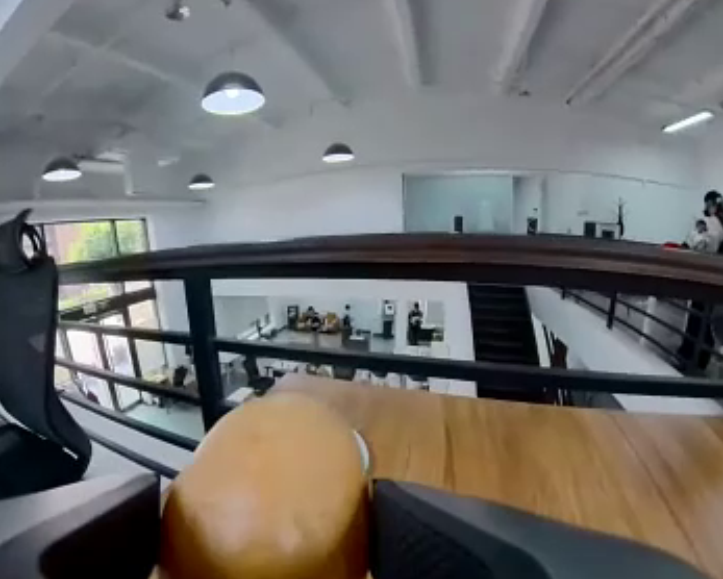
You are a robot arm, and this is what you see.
Euclidean distance the surface at x=144, y=373 to the surface at x=399, y=101 ... 7.52 metres
depth difference (the surface at x=144, y=373 farther than the surface at x=246, y=57) ... 1.97 metres
camera distance difference the surface at x=478, y=140 vs the surface at x=19, y=196 ... 2.45 metres
depth at the surface at x=399, y=101 ... 5.44 metres
the surface at x=346, y=57 camera distance ... 4.23 metres
